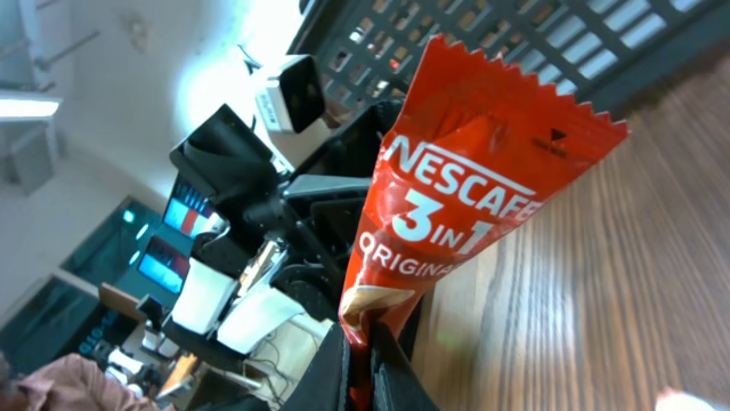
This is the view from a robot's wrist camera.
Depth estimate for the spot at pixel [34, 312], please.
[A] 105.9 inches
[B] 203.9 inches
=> [A]
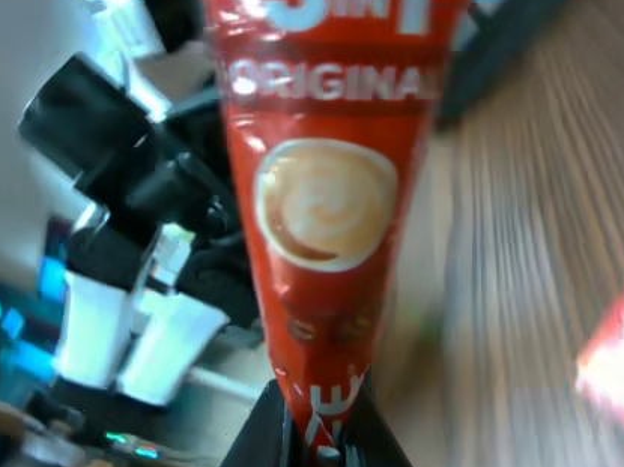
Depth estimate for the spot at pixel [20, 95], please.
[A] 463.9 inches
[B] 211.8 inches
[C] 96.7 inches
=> [C]
